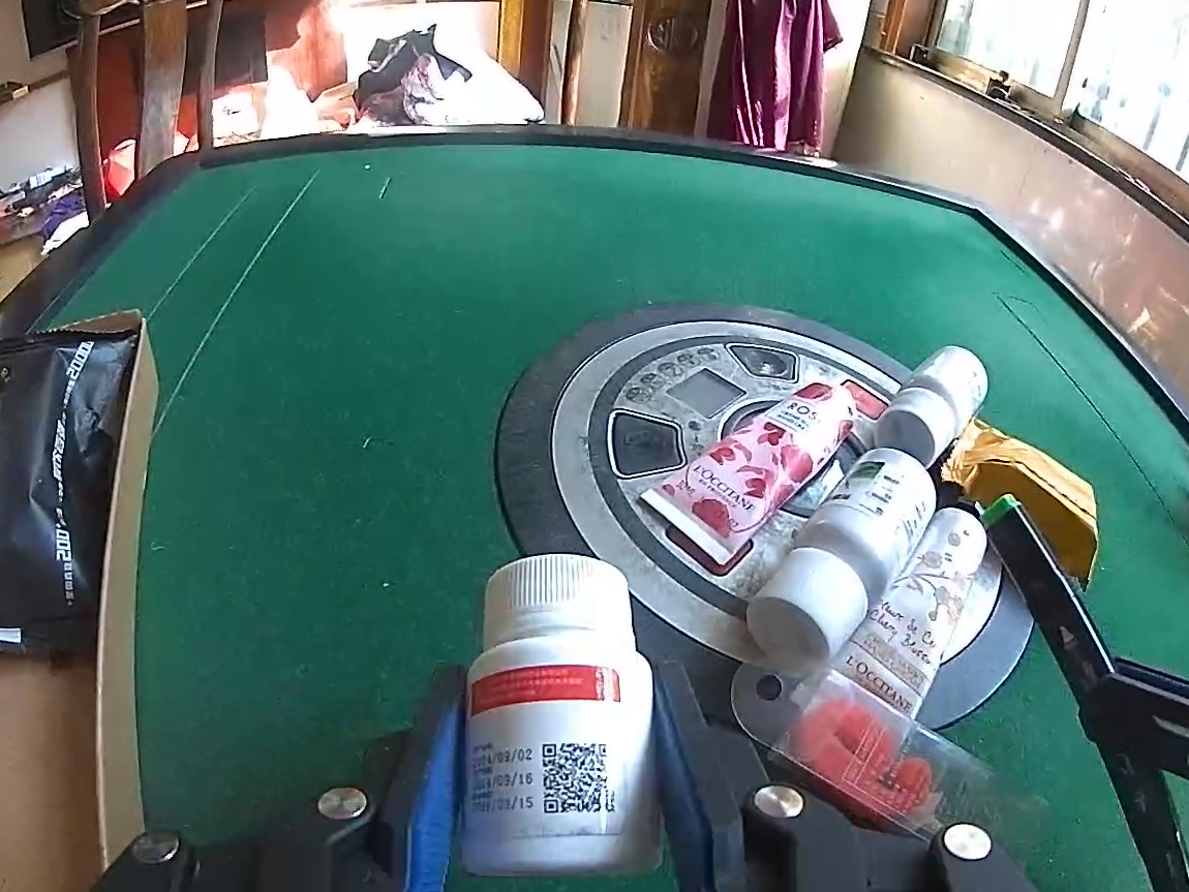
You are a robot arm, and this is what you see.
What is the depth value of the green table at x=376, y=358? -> About 257 mm.
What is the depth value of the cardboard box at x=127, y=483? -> About 171 mm.
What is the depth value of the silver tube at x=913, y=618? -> About 172 mm.
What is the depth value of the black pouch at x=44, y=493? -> About 147 mm.
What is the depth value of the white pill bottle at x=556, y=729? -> About 93 mm.
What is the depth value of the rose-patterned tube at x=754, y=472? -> About 210 mm.
